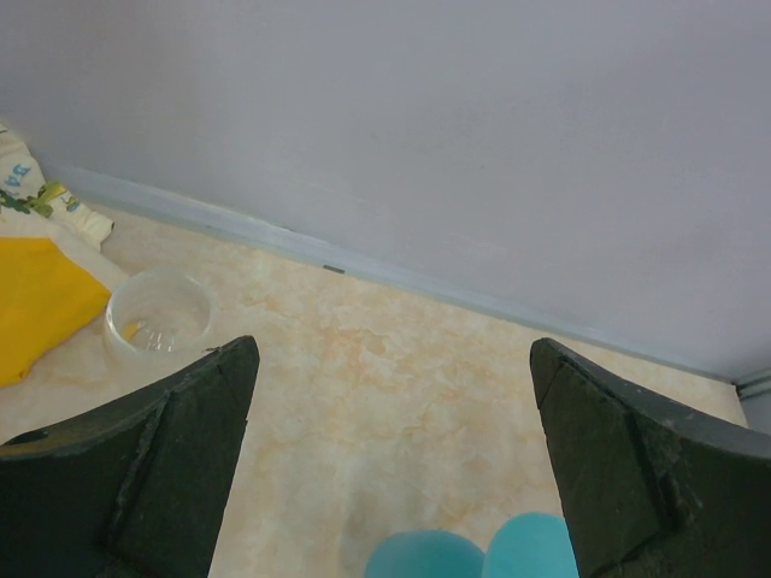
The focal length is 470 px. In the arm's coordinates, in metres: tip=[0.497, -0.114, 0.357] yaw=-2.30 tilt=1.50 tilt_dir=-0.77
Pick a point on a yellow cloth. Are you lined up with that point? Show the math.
Yellow cloth: pixel (49, 298)
Spot straight below the gripper: (242, 519)
Error right in the picture ≈ -0.191 m
Error up in the picture ≈ 0.145 m
Picture right, in the arm's axes = (cos(yaw), sin(yaw)) = (cos(-2.30), sin(-2.30)) = (-0.666, -0.746)
Picture up, in the arm's axes = (-sin(yaw), cos(yaw)) = (0.746, -0.666)
Move = error right · picture right + error up · picture up = -0.191 · (-0.666, -0.746) + 0.145 · (0.746, -0.666) = (0.235, 0.046) m
New position = tip + move = (0.497, -0.114) + (0.235, 0.046) = (0.732, -0.068) m
Distance to move = √(0.235² + 0.046²) = 0.239 m
Lined up (within 0.02 m)? 0.239 ≥ 0.02, so no
